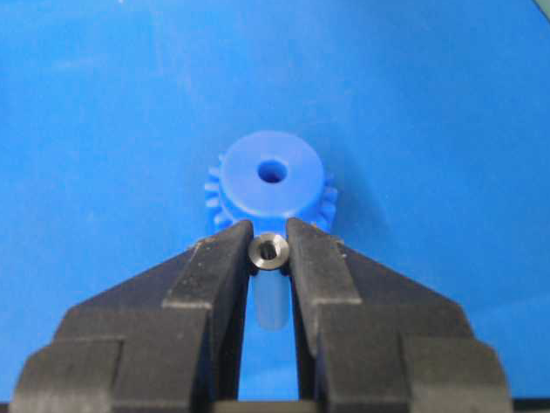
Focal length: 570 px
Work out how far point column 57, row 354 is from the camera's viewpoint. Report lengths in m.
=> Around 0.074 metres.
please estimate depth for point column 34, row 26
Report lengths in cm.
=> Around 37.3 centimetres.
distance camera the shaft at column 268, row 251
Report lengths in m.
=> Around 0.150 metres.
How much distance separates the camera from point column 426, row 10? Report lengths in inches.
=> Around 15.6 inches.
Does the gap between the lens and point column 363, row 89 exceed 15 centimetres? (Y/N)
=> Y.
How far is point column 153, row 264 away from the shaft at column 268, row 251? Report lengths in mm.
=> Around 142 millimetres.
